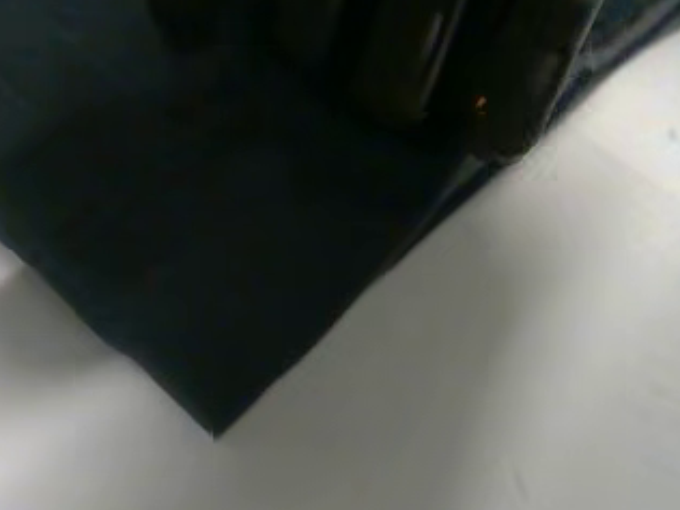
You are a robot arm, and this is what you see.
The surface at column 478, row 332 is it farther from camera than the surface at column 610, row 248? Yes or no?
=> no
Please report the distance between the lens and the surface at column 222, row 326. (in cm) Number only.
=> 14.5
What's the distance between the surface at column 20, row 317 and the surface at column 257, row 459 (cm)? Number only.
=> 4.6
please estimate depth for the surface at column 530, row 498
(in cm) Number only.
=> 14.6
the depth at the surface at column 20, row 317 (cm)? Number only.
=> 13.9
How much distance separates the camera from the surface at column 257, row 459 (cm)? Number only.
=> 13.5
